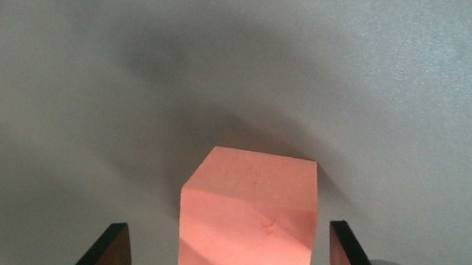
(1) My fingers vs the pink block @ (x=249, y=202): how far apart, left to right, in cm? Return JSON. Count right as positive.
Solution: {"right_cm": 0.9}
